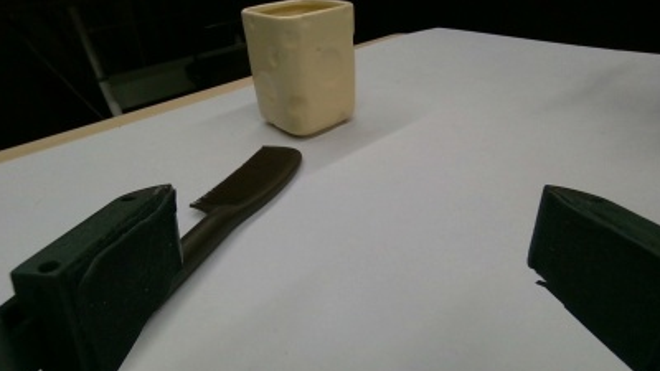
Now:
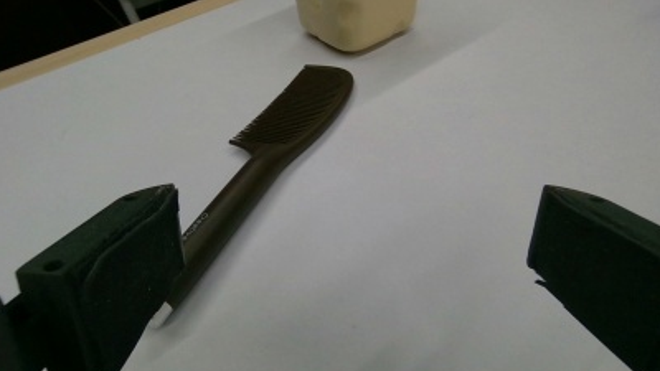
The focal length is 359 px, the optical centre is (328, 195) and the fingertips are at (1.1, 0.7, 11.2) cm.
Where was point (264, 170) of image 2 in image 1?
[217, 226]
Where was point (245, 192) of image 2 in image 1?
[198, 243]
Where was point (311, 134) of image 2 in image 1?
[261, 197]
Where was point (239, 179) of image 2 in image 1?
[194, 232]
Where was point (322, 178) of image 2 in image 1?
[269, 233]
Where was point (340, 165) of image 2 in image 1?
[286, 222]
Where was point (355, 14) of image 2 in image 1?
[303, 105]
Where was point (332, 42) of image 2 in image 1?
[286, 128]
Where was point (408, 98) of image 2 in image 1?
[347, 169]
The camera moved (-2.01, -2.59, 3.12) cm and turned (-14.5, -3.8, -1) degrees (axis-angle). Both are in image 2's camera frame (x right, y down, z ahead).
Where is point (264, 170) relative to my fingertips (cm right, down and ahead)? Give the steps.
Match in image 1: (217, 226)
Lens distortion: small
Corrected for the turn = (217, 226) rotated by (14.5, 3.8, 1) degrees = (242, 133)
Shift in y = 133 − 170 = -37 px
Pixels from centre = 133 − 195 = -62 px
Depth = (focal length × move down − pixels from centre × move ahead) / shift = (359 × (-2.59) − (-62) × 3.12) / (-37) = (-929.81 − (-193.44)) / (-37) = -736.37 / (-37) = 19.9 cm
Right of the camera = (x − centre x) × depth / focal length = (264 − 328) × 19.9 / 359 = -3.5 cm
Down from the camera = (y − centre y) × depth / focal length = (170 − 195) × 19.9 / 359 = -1.4 cm
From the fingertips = (right, down, depth) − fingertips = (-3.5, -1.4, 19.9) − (1.1, 0.7, 11.2) = (-4.6, -2.1, 8.7) cm
Is that point where the fingertips would close? no
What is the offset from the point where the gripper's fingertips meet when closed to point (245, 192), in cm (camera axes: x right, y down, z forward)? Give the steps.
Match in image 1: (198, 243)
Lens distortion: small
Corrected for the turn = (198, 243) rotated by (14.5, 3.8, 1) degrees = (225, 150)
Shift in y = 150 − 192 = -42 px
Pixels from centre = 150 − 195 = -45 px
Depth = (focal length × move down − pixels from centre × move ahead) / shift = (359 × (-2.59) − (-45) × 3.12) / (-42) = (-929.81 − (-140.4)) / (-42) = -789.41 / (-42) = 18.8 cm
Right of the camera = (x − centre x) × depth / focal length = (245 − 328) × 18.8 / 359 = -4.3 cm
Down from the camera = (y − centre y) × depth / focal length = (192 − 195) × 18.8 / 359 = -0.2 cm
From the fingertips = (right, down, depth) − fingertips = (-4.3, -0.2, 18.8) − (1.1, 0.7, 11.2) = (-5.4, -0.9, 7.6) cm
Is that point where the fingertips would close? no
